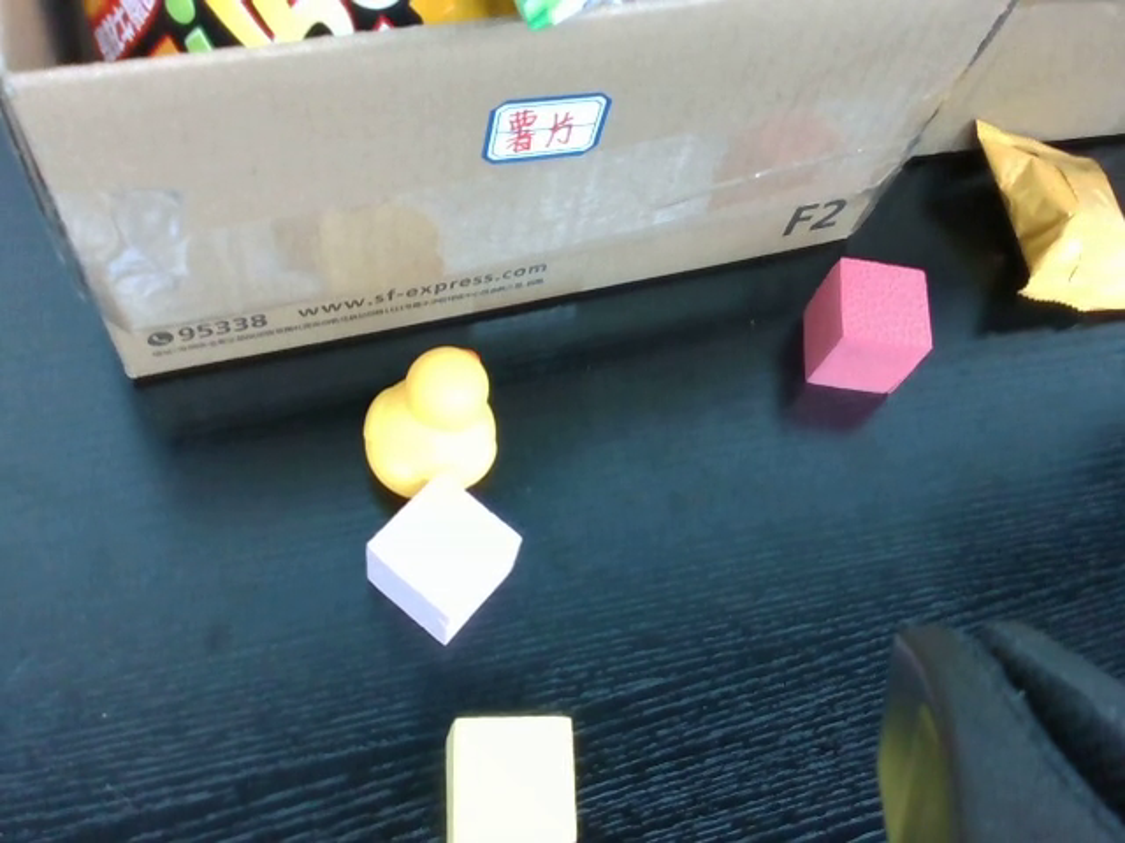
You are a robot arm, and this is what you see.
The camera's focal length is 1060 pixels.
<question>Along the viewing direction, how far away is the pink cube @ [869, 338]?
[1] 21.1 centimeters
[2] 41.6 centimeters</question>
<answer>[2]</answer>
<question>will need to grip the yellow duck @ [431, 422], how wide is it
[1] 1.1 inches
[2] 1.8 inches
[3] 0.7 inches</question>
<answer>[2]</answer>
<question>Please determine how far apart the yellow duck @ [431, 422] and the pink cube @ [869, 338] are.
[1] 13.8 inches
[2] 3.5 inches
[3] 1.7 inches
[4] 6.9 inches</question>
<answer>[4]</answer>
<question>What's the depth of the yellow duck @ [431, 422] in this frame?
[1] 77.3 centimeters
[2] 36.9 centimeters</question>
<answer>[2]</answer>
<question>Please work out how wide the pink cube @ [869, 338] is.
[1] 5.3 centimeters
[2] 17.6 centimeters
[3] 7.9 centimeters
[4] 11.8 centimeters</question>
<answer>[1]</answer>
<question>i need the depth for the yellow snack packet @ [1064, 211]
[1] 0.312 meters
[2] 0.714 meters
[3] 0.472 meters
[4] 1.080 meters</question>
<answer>[3]</answer>
